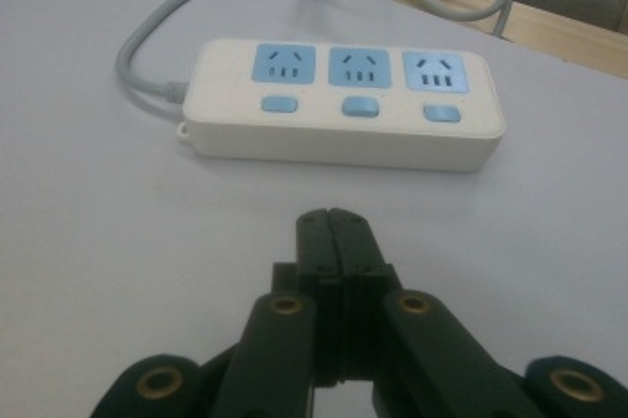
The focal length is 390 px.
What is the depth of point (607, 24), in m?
1.414
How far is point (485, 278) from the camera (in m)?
0.183
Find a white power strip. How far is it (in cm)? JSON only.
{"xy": [295, 103], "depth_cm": 20.1}
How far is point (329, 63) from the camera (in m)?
0.219
